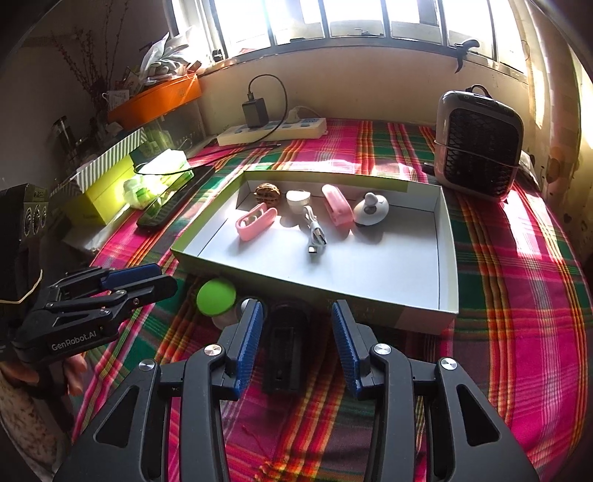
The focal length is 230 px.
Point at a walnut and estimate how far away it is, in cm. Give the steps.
Position in the image: (267, 192)
Opposite edges: (255, 189), (280, 200)
Size in pixels = √((280 − 255)² + (200 − 189)²) = 27 px
True size ≈ 3.1 cm
Depth = focal length × true size / size in pixels = 230 × 3.1 / 27 = 26.4 cm
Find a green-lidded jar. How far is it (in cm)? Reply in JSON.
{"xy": [216, 297], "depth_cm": 16.0}
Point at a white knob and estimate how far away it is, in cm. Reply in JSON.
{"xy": [371, 208], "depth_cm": 21.1}
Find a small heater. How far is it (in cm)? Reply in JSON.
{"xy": [478, 148], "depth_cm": 17.8}
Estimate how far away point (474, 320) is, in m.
0.13
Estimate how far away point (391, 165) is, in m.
0.30
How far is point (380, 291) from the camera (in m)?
0.17
